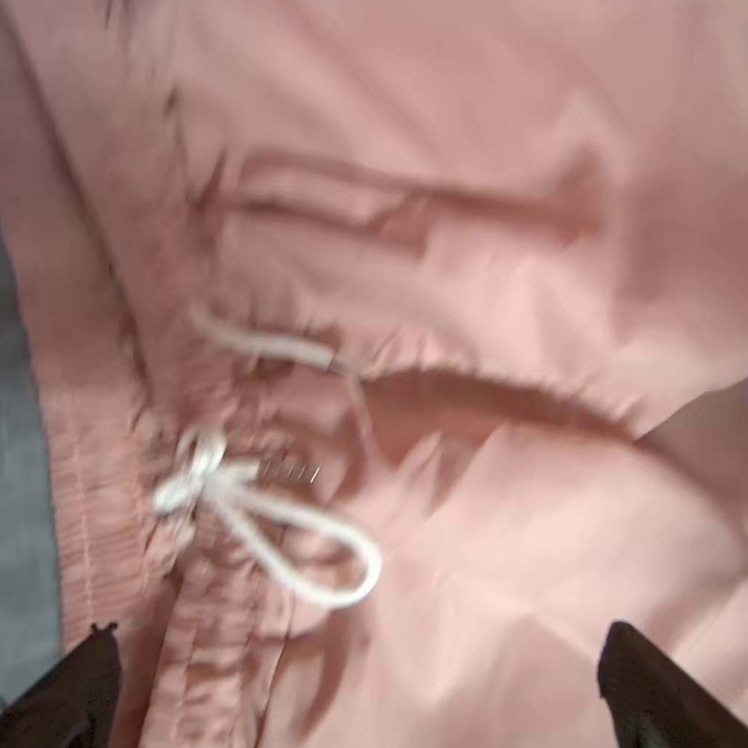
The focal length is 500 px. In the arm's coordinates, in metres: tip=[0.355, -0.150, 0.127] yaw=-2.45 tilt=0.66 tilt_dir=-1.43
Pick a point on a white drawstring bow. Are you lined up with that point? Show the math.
White drawstring bow: at (273, 537)
Going straight down, the gripper lands at: (260, 547)
Error right in the picture ≈ 0.005 m
Error up in the picture ≈ 0.003 m
Picture right, in the arm's axes = (cos(yaw), sin(yaw)) = (cos(-2.45), sin(-2.45)) = (-0.770, -0.638)
Picture up, in the arm's axes = (-sin(yaw), cos(yaw)) = (0.638, -0.770)
Move = error right × picture right + error up × picture up = 0.005 × (-0.770, -0.638) + 0.003 × (0.638, -0.770) = (-0.002, -0.005) m
Target = tip + move = (0.355, -0.150) + (-0.002, -0.005) = (0.353, -0.155) m
Distance to move = √((-0.002)² + (-0.005)²) = 0.005 m
Lined up (within 0.02 m)? 0.005 < 0.02, so yes
